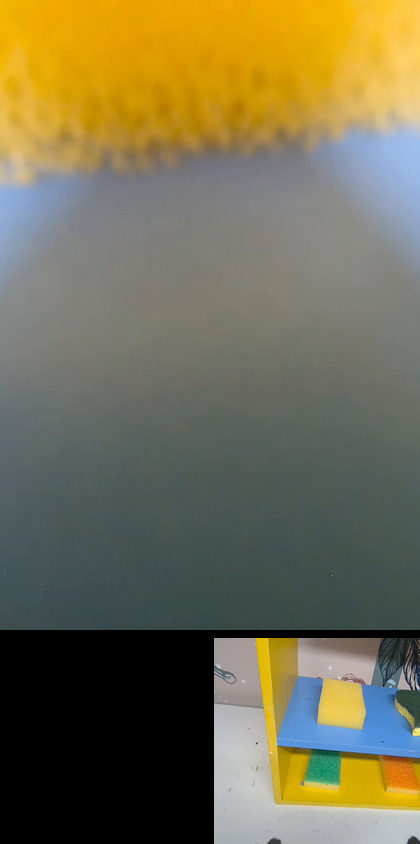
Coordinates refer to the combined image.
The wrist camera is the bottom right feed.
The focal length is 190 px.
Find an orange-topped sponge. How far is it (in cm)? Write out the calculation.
Position in the image: (400, 774)
Edge pixels: (380, 773), (417, 776)
Apparent size = √((417 − 380)² + (776 − 773)²) = 37 px
True size ≈ 7.6 cm
Distance = focal length × true size ÷ apparent size = 190 × 7.6 ÷ 37 = 39.0 cm
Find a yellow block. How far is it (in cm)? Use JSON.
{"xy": [340, 706], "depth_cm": 28.0}
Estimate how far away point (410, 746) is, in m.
0.280
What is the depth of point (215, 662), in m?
0.513
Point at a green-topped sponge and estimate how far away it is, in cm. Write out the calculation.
Position in the image: (324, 771)
Edge pixels: (307, 767), (340, 771)
Apparent size = √((340 − 307)² + (771 − 767)²) = 33 px
True size ≈ 6.6 cm
Distance = focal length × true size ÷ apparent size = 190 × 6.6 ÷ 33 = 38.0 cm
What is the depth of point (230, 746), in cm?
42.3
